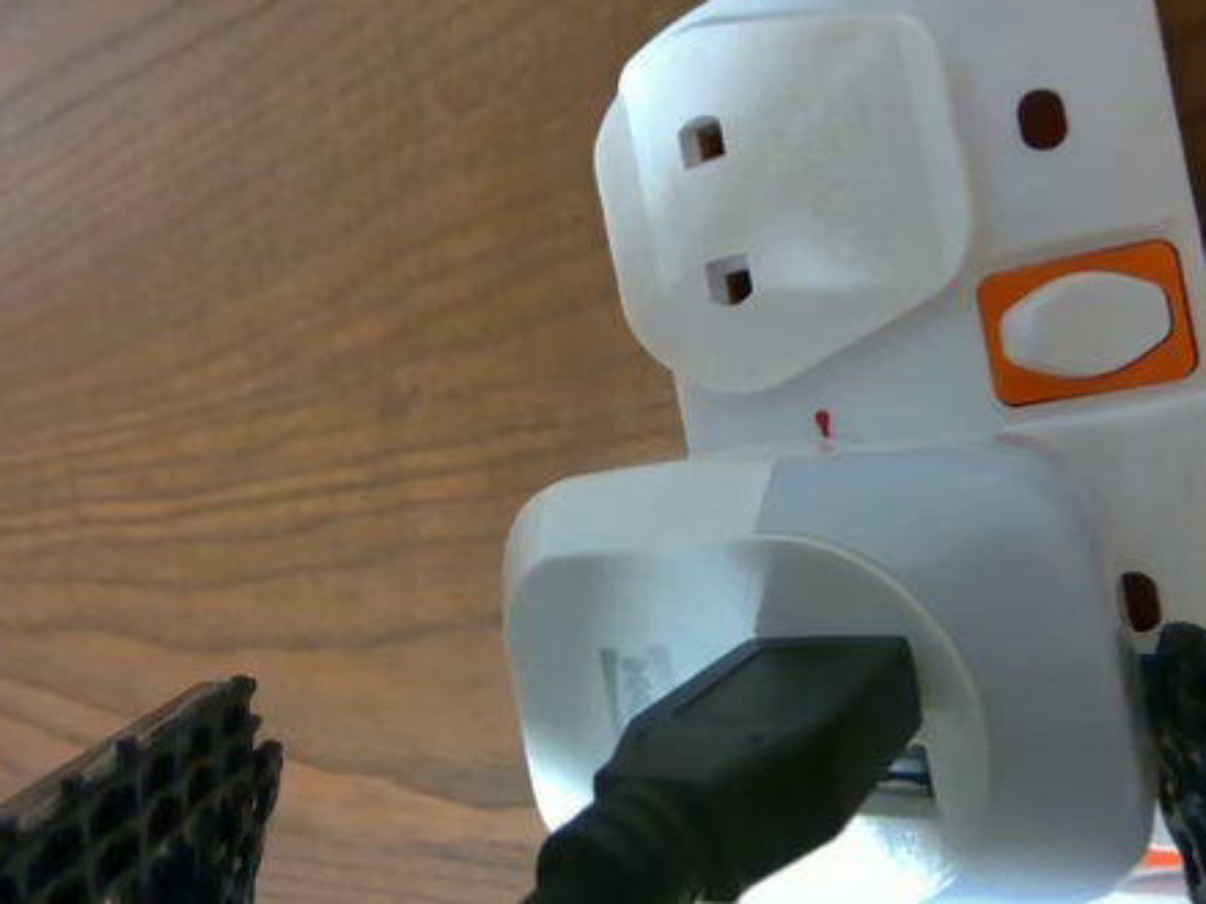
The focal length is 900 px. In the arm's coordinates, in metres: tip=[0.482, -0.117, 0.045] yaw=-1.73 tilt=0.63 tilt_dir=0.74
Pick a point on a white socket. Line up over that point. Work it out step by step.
White socket: at (1006, 245)
Where the gripper would land: (665, 732)
Gap right in the picture ≈ 0.029 m
Gap up in the picture ≈ 0.052 m
Picture right, in the arm's axes = (cos(yaw), sin(yaw)) = (cos(-1.73), sin(-1.73)) = (-0.159, -0.987)
Picture up, in the arm's axes = (-sin(yaw), cos(yaw)) = (0.987, -0.159)
Move = gap right × picture right + gap up × picture up = 0.029 × (-0.159, -0.987) + 0.052 × (0.987, -0.159) = (0.047, -0.037) m
New position = tip + move = (0.482, -0.117) + (0.047, -0.037) = (0.529, -0.154) m
Length of the move = √(0.047² + (-0.037)²) = 0.060 m
Lined up before the move (within 0.02 m)? 0.060 ≥ 0.02, so no
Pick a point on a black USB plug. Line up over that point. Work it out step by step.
Black USB plug: at (759, 751)
Where the gripper would land: (665, 732)
Gap right in the picture ≈ 0.023 m
Gap up in the picture ≈ 0.015 m (measured parallel to the ground, though from here the point appears below the landing spot)
Picture right, in the arm's axes = (cos(yaw), sin(yaw)) = (cos(-1.73), sin(-1.73)) = (-0.159, -0.987)
Picture up, in the arm's axes = (-sin(yaw), cos(yaw)) = (0.987, -0.159)
Move = gap right × picture right + gap up × picture up = 0.023 × (-0.159, -0.987) + 0.015 × (0.987, -0.159) = (0.011, -0.025) m
New position = tip + move = (0.482, -0.117) + (0.011, -0.025) = (0.493, -0.142) m
Length of the move = √(0.011² + (-0.025)²) = 0.027 m
Lined up before the move (within 0.02 m)? 0.027 ≥ 0.02, so no
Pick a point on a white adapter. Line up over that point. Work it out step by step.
White adapter: at (1006, 575)
Where the gripper would land: (665, 732)
Gap right in the picture ≈ 0.034 m
Gap up in the picture ≈ 0.022 m
Picture right, in the arm's axes = (cos(yaw), sin(yaw)) = (cos(-1.73), sin(-1.73)) = (-0.159, -0.987)
Picture up, in the arm's axes = (-sin(yaw), cos(yaw)) = (0.987, -0.159)
Move = gap right × picture right + gap up × picture up = 0.034 × (-0.159, -0.987) + 0.022 × (0.987, -0.159) = (0.016, -0.037) m
New position = tip + move = (0.482, -0.117) + (0.016, -0.037) = (0.498, -0.154) m
Length of the move = √(0.016² + (-0.037)²) = 0.040 m
Lined up before the move (within 0.02 m)? 0.040 ≥ 0.02, so no
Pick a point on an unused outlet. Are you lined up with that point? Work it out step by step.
Unused outlet: at (800, 177)
Where the gripper would land: (665, 732)
Gap right in the picture ≈ 0.006 m
Gap up in the picture ≈ 0.061 m
Picture right, in the arm's axes = (cos(yaw), sin(yaw)) = (cos(-1.73), sin(-1.73)) = (-0.159, -0.987)
Picture up, in the arm's axes = (-sin(yaw), cos(yaw)) = (0.987, -0.159)
Move = gap right × picture right + gap up × picture up = 0.006 × (-0.159, -0.987) + 0.061 × (0.987, -0.159) = (0.059, -0.016) m
New position = tip + move = (0.482, -0.117) + (0.059, -0.016) = (0.541, -0.133) m
Length of the move = √(0.059² + (-0.016)²) = 0.061 m
Lined up (within 0.02 m)? 0.061 ≥ 0.02, so no
